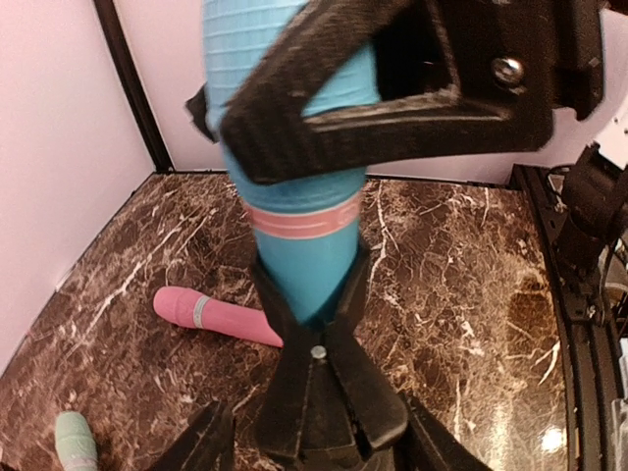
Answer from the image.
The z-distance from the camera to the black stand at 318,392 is 8.1 centimeters.
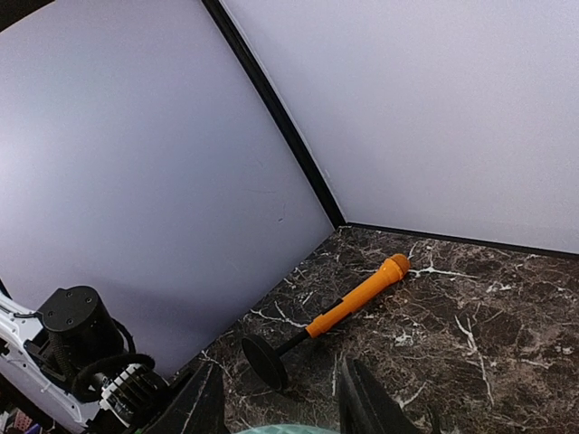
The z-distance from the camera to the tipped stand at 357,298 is 53.6 centimeters.
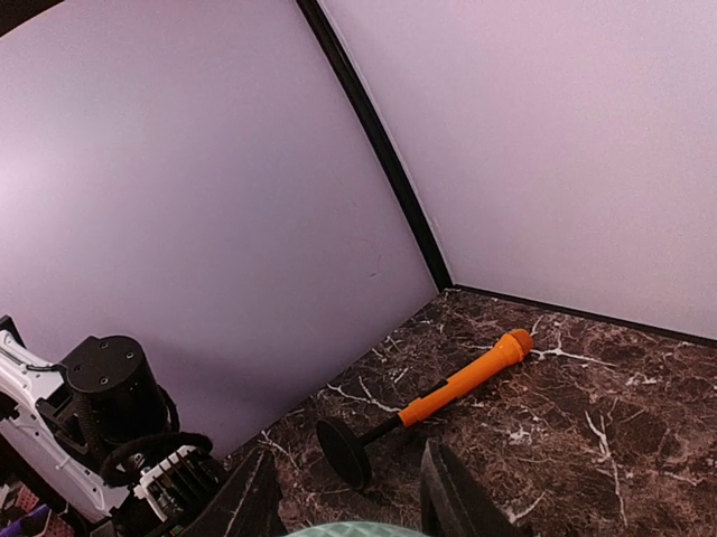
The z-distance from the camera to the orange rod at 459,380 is 52.1 centimeters.
